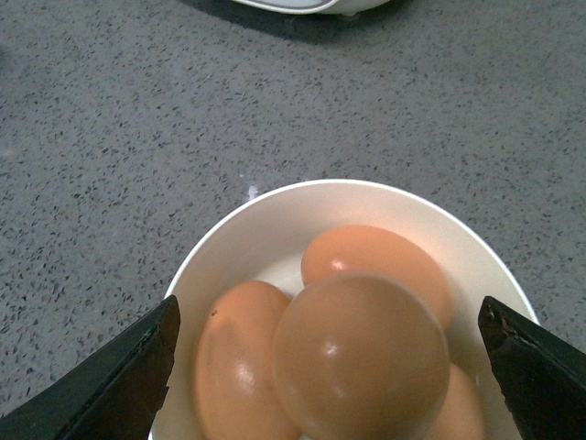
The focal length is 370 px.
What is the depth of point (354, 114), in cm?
21.0
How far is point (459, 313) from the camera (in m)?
0.131
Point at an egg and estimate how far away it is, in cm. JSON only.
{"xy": [361, 361], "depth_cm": 7.6}
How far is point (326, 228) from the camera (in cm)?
14.3
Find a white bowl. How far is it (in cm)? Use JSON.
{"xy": [259, 243], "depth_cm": 13.7}
